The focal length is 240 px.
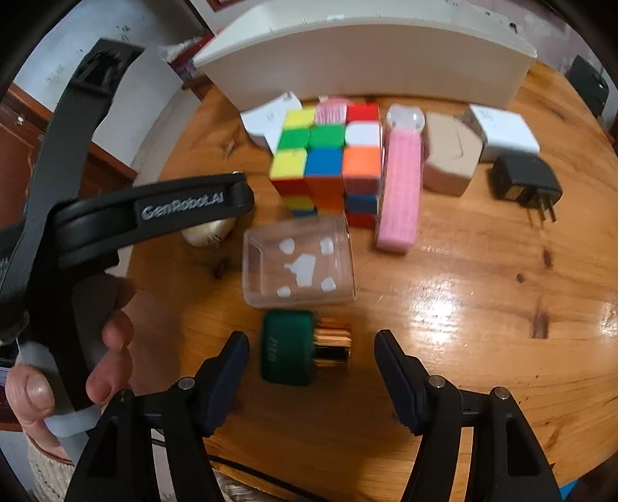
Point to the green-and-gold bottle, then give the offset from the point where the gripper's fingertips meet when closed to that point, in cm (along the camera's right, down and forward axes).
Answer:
(305, 346), offset (-0.4, -0.2, -2.2)

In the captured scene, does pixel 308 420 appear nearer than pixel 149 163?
Yes

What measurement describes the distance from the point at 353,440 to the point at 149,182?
182.9 centimetres

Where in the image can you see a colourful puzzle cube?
(328, 158)

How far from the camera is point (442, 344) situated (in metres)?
0.120

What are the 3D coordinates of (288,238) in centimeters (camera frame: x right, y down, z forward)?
(-1.6, -2.3, 15.7)

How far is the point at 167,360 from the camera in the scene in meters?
0.164

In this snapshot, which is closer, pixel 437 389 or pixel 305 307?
pixel 437 389

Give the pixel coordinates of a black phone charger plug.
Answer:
(525, 181)

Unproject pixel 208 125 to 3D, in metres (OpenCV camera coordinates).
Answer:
(-0.123, -0.174, 0.223)

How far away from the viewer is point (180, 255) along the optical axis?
0.598ft

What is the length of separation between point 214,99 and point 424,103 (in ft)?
0.866

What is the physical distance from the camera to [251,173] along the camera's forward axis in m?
0.183

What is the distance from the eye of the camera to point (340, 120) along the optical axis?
4.29 inches

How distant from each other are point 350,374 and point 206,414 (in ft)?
0.292

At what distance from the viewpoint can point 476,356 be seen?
0.112 m

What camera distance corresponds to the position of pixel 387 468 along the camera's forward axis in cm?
10.8

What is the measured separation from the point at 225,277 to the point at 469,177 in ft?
0.590

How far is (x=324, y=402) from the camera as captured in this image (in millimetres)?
129

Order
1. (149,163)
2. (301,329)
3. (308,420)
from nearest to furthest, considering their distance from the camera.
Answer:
(301,329), (308,420), (149,163)
